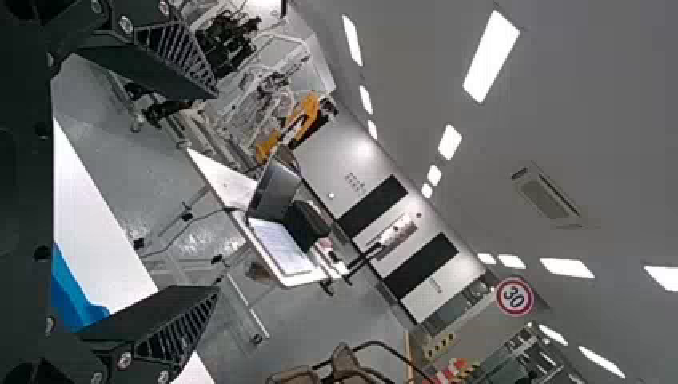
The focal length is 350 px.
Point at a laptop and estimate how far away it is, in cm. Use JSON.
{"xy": [279, 184], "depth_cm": 131.7}
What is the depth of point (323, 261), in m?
1.698
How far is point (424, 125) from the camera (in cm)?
569.6
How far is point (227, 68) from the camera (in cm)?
323.1
